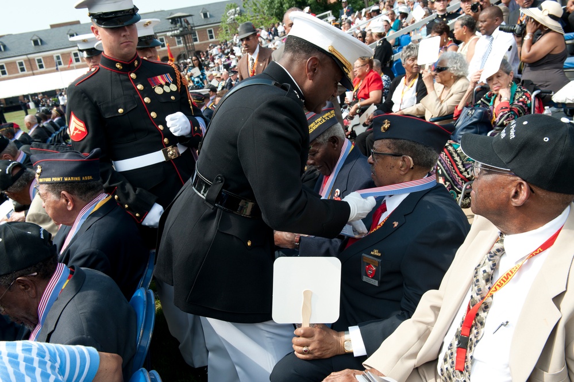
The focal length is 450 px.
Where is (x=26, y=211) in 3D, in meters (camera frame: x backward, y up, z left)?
(-4.45, -0.20, 2.56)

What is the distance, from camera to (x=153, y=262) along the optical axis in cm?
319

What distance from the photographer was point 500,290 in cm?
185

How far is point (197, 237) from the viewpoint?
221 centimetres

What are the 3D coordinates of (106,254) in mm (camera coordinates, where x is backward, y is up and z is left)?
(-2854, -403, 1142)

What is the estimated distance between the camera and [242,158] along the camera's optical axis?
197 cm

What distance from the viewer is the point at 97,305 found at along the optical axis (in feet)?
6.97

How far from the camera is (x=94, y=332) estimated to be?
6.56 ft

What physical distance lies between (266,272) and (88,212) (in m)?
1.43

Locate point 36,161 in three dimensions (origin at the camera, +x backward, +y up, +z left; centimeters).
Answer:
(-299, 19, 166)

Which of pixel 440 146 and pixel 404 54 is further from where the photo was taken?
pixel 404 54

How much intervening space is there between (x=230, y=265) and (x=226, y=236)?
15 centimetres

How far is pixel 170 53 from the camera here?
335 inches

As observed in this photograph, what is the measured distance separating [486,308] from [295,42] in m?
1.45

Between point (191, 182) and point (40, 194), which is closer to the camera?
point (191, 182)

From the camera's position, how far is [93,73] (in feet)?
10.7

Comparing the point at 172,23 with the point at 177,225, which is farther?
the point at 172,23

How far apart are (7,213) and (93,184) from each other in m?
2.25

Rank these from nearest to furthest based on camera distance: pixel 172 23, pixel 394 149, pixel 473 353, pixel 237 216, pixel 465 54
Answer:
1. pixel 473 353
2. pixel 237 216
3. pixel 394 149
4. pixel 465 54
5. pixel 172 23

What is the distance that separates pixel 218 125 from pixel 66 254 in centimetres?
153

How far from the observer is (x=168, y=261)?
7.95 ft

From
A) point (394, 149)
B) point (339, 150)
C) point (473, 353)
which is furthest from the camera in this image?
point (339, 150)

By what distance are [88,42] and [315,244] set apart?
3439 mm
